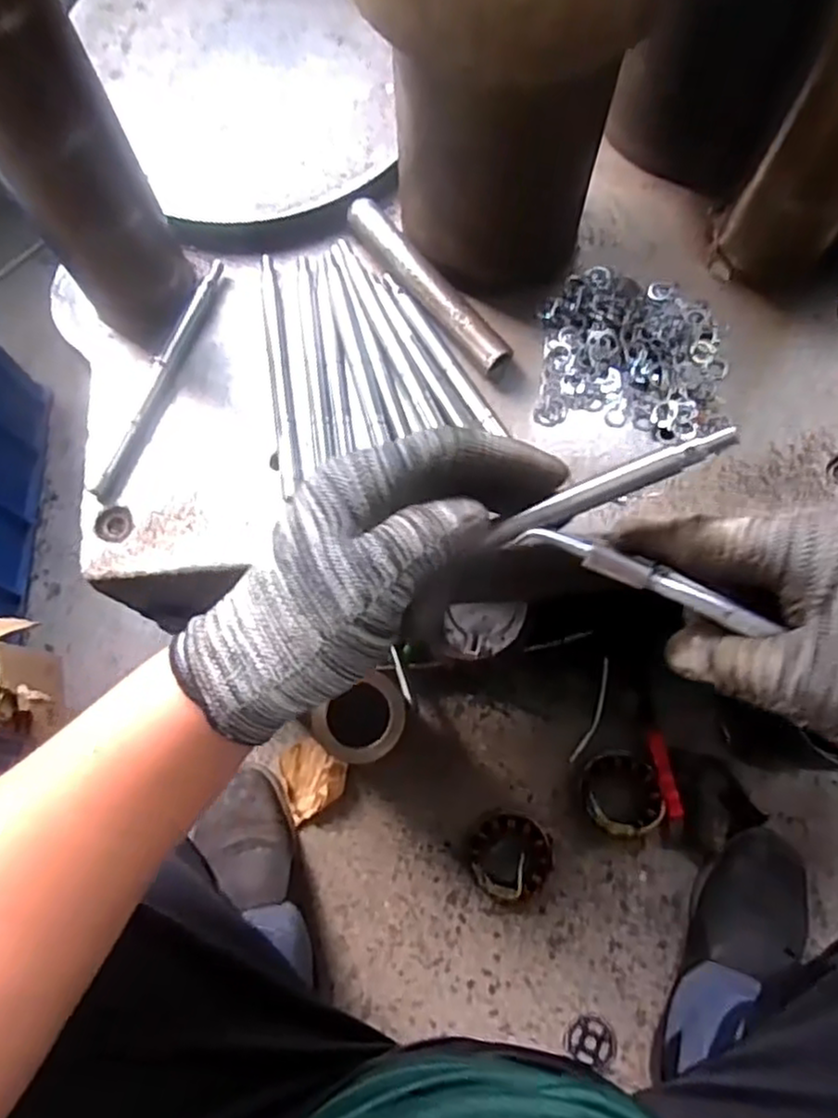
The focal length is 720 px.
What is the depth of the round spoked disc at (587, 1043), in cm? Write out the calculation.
Edges: (567, 1028), (616, 1054)
Physical span ≈ 5.5 cm
Span in the image = √((616 - 567)² + (1054 - 1028)²) = 55 px
Depth = focal length × physical span / span in the image = 720 × 5.5 / 55 = 72.0 cm
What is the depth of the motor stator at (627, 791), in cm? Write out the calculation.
Edges: (622, 752), (622, 839)
Physical span ≈ 9.3 cm
Span in the image = 839 - 752 = 87 px
Depth = focal length × physical span / span in the image = 720 × 9.3 / 87 = 77.0 cm
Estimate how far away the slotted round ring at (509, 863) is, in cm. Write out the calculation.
Edges: (509, 811), (509, 904)
Physical span ≈ 9.6 cm
Span in the image = 904 - 811 = 93 px
Depth = focal length × physical span / span in the image = 720 × 9.6 / 93 = 74.3 cm
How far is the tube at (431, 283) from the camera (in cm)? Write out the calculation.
Edges: (351, 205), (502, 367)
Physical span ≈ 13.6 cm
Span in the image = √((502 - 351)² + (367 - 205)²) = 221 px
Depth = focal length × physical span / span in the image = 720 × 13.6 / 221 = 44.3 cm
